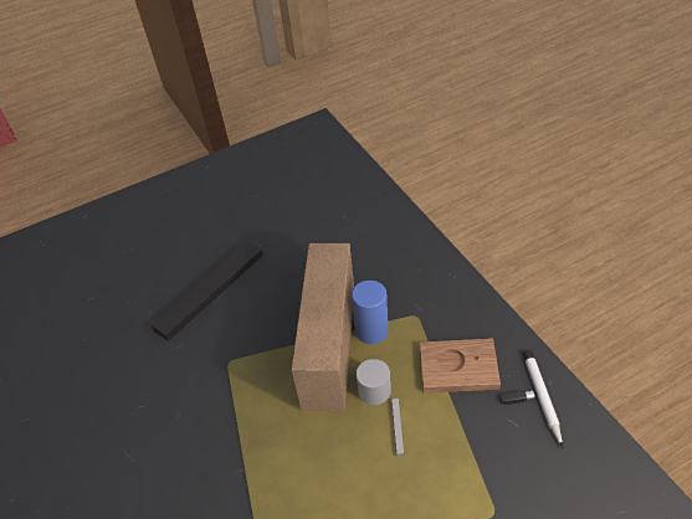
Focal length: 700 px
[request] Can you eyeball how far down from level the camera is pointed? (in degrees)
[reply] 48
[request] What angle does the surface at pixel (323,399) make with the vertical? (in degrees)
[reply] 0
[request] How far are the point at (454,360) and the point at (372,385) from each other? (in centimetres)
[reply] 12.8
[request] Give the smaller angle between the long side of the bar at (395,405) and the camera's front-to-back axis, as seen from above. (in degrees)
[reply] 3
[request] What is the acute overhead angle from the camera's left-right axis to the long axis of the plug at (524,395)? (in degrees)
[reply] 8
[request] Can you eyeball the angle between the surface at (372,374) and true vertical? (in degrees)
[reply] 90
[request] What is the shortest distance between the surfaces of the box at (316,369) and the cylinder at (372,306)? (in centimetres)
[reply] 0.7
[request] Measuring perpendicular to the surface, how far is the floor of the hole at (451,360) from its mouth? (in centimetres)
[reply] 0.8
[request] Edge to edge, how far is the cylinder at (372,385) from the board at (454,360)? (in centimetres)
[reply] 4.2
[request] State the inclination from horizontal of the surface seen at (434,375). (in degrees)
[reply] 0
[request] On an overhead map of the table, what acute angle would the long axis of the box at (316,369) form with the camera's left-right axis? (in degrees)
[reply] 86
